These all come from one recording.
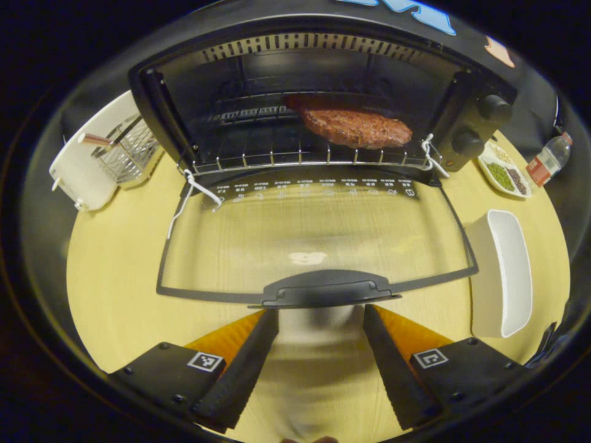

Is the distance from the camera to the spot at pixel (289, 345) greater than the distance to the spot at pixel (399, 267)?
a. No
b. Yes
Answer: a
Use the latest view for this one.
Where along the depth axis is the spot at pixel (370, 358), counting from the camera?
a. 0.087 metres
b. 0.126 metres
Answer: b
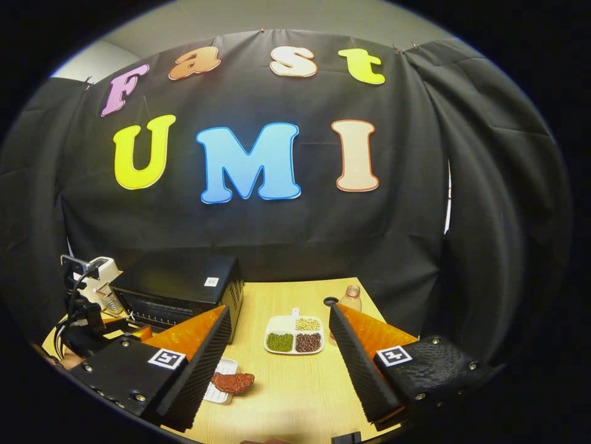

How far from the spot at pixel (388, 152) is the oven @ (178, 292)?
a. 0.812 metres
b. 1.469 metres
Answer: a
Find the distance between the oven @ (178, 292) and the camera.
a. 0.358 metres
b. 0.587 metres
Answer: a
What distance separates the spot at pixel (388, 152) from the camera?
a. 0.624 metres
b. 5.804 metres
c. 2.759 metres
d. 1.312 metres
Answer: a
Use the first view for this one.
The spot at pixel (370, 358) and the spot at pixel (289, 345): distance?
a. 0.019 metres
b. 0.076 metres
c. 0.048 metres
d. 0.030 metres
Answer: b
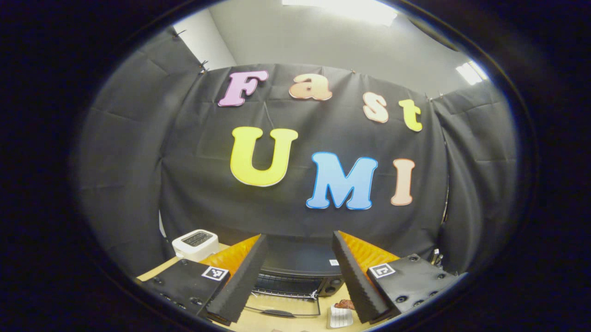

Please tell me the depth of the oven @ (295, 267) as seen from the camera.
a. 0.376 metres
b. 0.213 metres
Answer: a
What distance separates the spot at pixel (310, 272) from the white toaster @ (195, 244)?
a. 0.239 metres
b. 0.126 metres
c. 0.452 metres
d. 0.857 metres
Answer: c
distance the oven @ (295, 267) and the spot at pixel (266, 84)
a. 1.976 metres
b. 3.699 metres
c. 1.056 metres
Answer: c
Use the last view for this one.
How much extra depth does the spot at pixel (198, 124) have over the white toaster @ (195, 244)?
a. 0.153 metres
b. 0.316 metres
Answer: b
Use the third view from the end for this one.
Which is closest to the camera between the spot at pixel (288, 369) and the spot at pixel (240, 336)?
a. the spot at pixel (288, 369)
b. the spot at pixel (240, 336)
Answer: b
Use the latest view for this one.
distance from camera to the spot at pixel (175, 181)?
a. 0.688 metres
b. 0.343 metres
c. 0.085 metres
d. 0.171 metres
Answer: a
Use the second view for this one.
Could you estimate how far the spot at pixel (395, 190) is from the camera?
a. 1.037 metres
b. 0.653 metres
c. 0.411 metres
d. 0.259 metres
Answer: b
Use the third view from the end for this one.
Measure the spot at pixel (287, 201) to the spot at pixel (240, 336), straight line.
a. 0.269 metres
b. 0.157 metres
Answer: b
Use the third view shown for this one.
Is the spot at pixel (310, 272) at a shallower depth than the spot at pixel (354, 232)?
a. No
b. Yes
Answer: b
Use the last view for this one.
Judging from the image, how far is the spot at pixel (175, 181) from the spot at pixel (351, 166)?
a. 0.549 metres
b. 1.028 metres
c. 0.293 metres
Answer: b
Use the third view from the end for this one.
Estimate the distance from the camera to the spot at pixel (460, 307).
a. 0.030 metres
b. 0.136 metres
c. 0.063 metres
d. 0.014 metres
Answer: b
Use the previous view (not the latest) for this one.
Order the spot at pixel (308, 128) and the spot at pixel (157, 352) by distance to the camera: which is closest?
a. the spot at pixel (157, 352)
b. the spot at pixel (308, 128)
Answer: a
